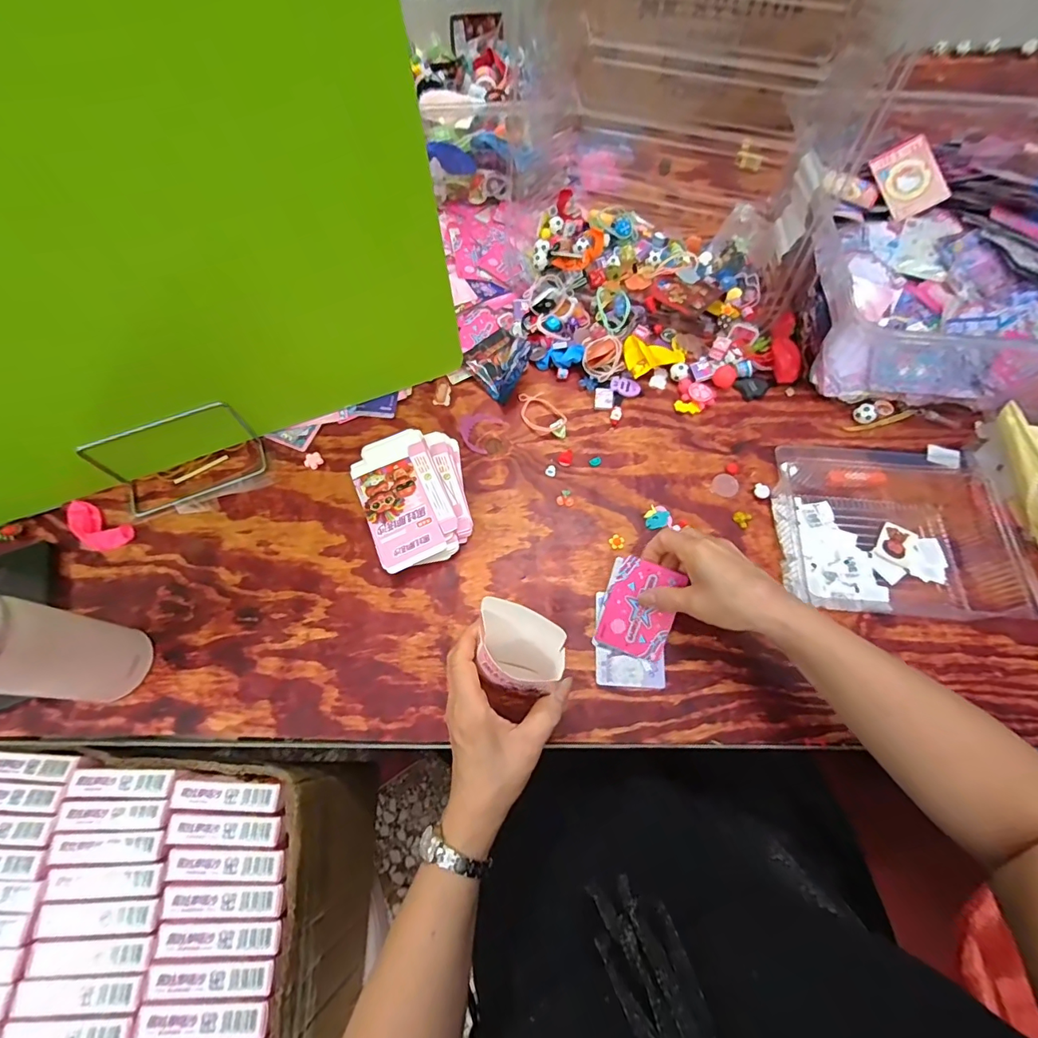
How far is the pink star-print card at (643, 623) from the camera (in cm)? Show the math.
Opposite edges: (655, 562), (624, 654)
Real size ≈ 9.2 cm
Size in pixels = √((655 - 624)² + (654 - 562)²) = 97 px
Focal length ≈ 480 px
Distance = focal length · real size / size in pixels = 480 · 9.2 / 97 = 45.5 cm
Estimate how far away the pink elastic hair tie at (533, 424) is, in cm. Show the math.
Opposite edges: (520, 416), (566, 416)
Real size ≈ 5.5 cm
Size in pixels = 566 - 520 = 46 px
Distance = focal length · real size / size in pixels = 480 · 5.5 / 46 = 57.4 cm
